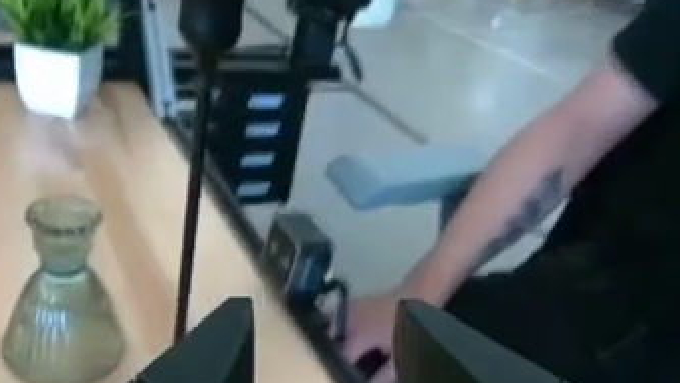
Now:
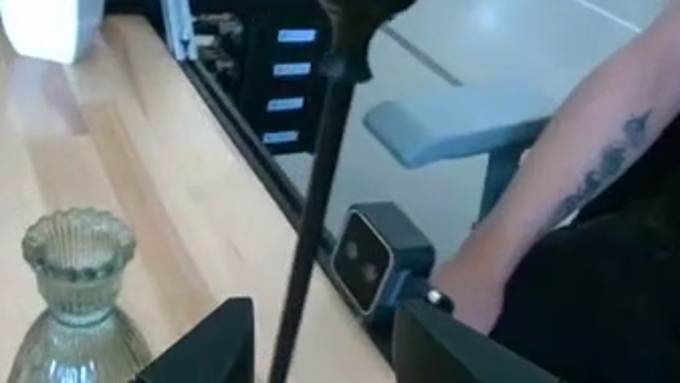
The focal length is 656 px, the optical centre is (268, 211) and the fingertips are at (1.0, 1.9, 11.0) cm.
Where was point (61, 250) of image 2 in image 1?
[50, 216]
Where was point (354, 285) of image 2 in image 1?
[277, 273]
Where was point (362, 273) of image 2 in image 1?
[280, 263]
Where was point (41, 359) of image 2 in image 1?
[33, 308]
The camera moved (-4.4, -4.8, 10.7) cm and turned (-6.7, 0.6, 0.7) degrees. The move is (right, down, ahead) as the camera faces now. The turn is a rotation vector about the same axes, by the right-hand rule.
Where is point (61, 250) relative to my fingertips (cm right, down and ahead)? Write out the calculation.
Match in image 1: (50, 216)
Lens distortion: small
Corrected for the turn = (50, 216) rotated by (6.7, -0.6, -0.7) degrees = (41, 142)
Shift in y = 142 - 250 = -108 px
Pixels from centre = 142 - 211 = -69 px
Depth = (focal length × move down - pixels from centre × move ahead) / shift = (656 × (-4.8) - (-69) × 10.7) / (-108) = (-3148.8 - (-738.3)) / (-108) = -2410.5 / (-108) = 22.3 cm
Right of the camera = (x - centre x) × depth / focal length = (61 - 268) × 22.3 / 656 = -7.0 cm
Down from the camera = (y - centre y) × depth / focal length = (250 - 211) × 22.3 / 656 = 1.3 cm
Offset = (right, down, depth) - fingertips = (-7.0, 1.3, 22.3) - (1.0, 1.9, 11.0) = (-8.0, -0.6, 11.3) cm
Between the fingers? no
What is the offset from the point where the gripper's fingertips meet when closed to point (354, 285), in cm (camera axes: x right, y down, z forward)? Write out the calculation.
Match in image 1: (277, 273)
Lens distortion: small
Corrected for the turn = (277, 273) rotated by (6.7, -0.6, -0.7) degrees = (270, 196)
Shift in y = 196 - 285 = -89 px
Pixels from centre = 196 - 211 = -15 px
Depth = (focal length × move down - pixels from centre × move ahead) / shift = (656 × (-4.8) - (-15) × 10.7) / (-89) = (-3148.8 - (-160.5)) / (-89) = -2988.3 / (-89) = 33.6 cm
Right of the camera = (x - centre x) × depth / focal length = (354 - 268) × 33.6 / 656 = 4.4 cm
Down from the camera = (y - centre y) × depth / focal length = (285 - 211) × 33.6 / 656 = 3.8 cm
Offset = (right, down, depth) - fingertips = (4.4, 3.8, 33.6) - (1.0, 1.9, 11.0) = (3.4, 1.9, 22.6) cm
Between the fingers? no
